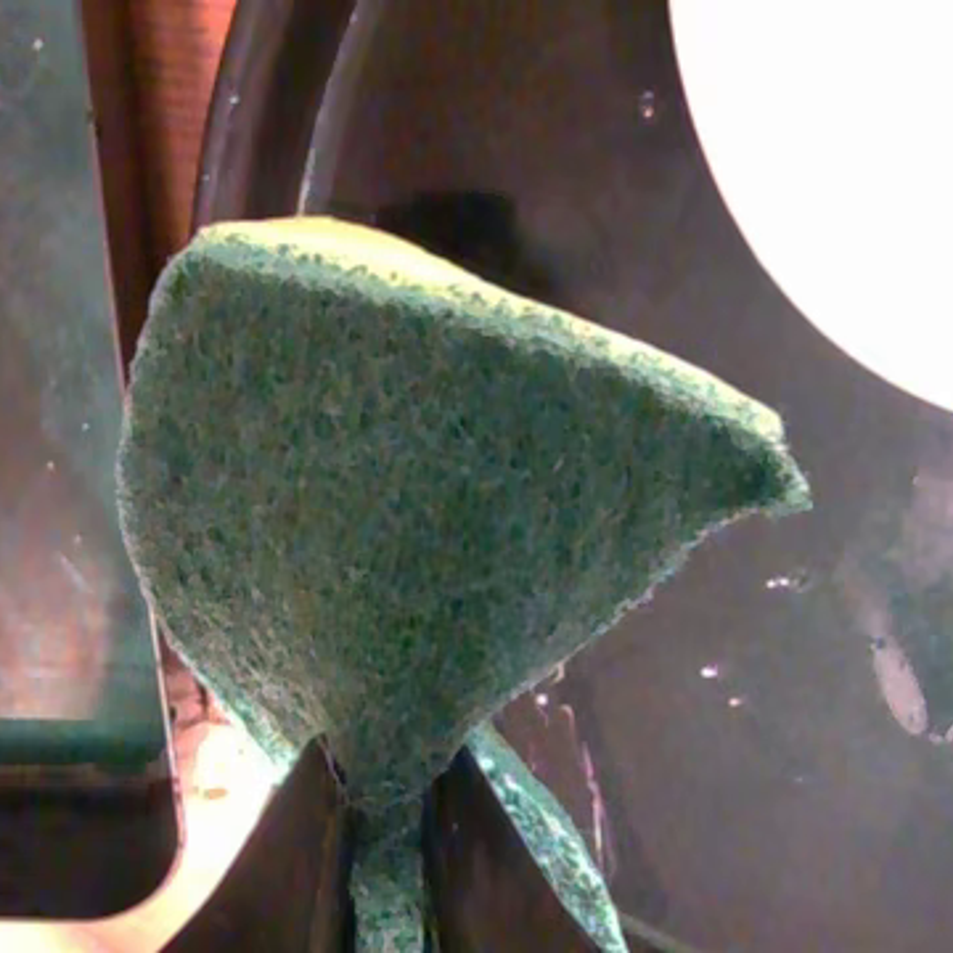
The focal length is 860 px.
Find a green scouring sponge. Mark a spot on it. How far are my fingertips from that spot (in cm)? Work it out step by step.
Where the fingertips would meet: pixel (374, 782), depth ~ 9.5 cm
Green scouring sponge: pixel (427, 467), depth ~ 8.1 cm
Forward = object depth - fingertip depth = 8.1 - 9.5 = -1.4 cm
Right of the fingertips ~ 0.5 cm
Down from the fingertips ~ -3.5 cm
Straight-line distance = sqrt(forward**2 + right**2 + down**2) = sqrt((-1.4)**2 + 0.5**2 + (-3.5)**2) = 3.8 cm
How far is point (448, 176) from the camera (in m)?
0.175
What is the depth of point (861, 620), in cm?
19.7
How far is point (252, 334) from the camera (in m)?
0.086
